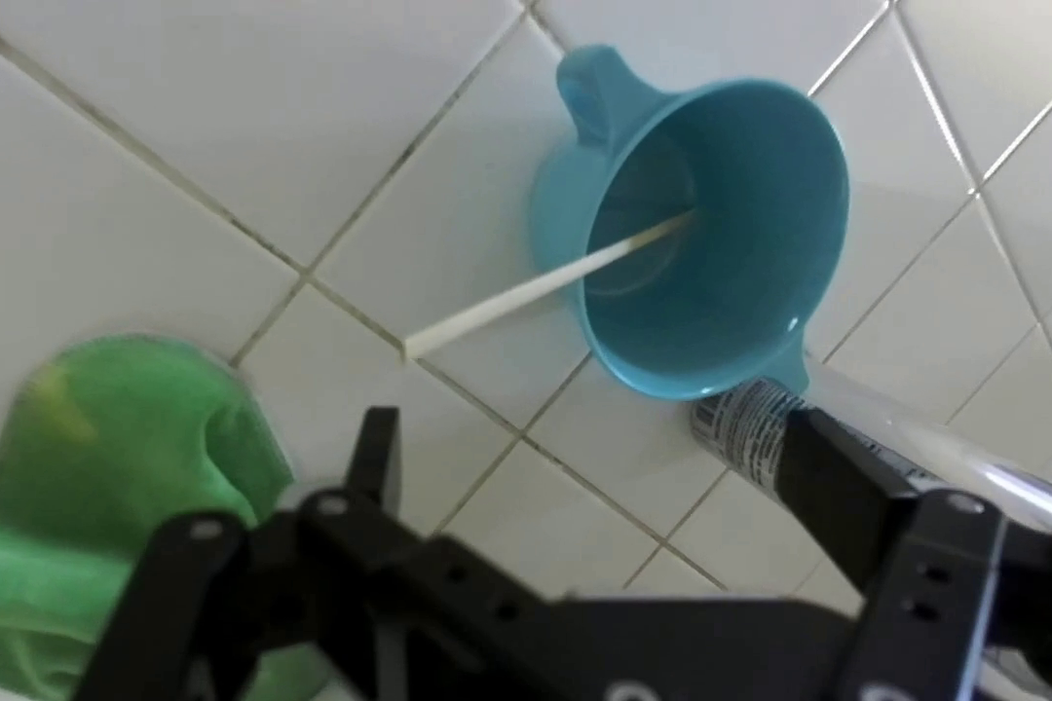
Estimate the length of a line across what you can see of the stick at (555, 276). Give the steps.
True size ≈ 12.3 cm
Edges: (402, 352), (692, 210)
Size in pixels = sqrt((692 - 402)^2 + (352 - 210)^2) = 323 px
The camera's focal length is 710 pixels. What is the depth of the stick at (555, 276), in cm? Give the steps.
Depth = focal length * true size / size in pixels = 710 * 12.3 / 323 = 27.0 cm
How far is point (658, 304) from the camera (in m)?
0.279
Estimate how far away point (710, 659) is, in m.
0.084
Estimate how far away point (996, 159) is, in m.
0.331
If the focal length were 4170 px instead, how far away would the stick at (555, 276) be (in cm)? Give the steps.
Depth = focal length * true size / size in pixels = 4170 * 12.3 / 323 = 158.8 cm
